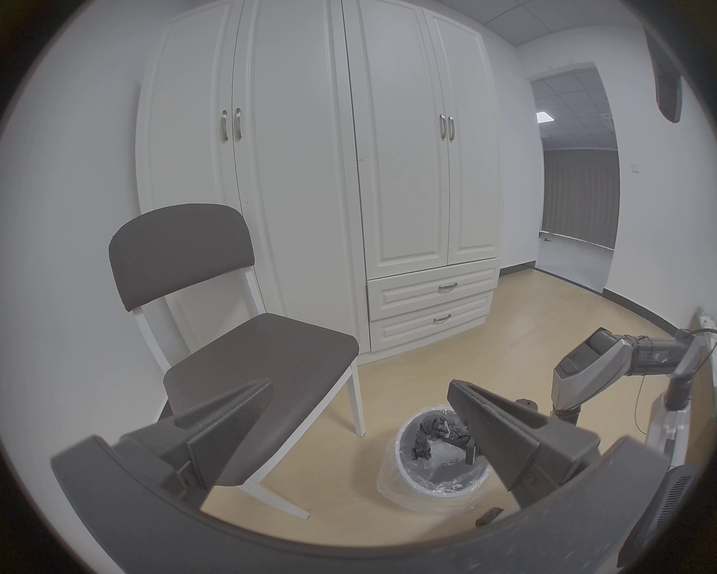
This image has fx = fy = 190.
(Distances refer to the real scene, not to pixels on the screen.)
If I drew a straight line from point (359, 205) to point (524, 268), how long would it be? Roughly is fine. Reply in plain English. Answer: From point (359, 205) to point (524, 268) it is 2416 millimetres.
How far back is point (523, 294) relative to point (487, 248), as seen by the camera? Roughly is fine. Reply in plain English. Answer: Measured from the camera, point (523, 294) sits behind point (487, 248) by 510 millimetres.
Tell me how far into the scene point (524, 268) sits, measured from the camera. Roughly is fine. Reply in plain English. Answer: The camera sees point (524, 268) at a depth of 1931 millimetres.
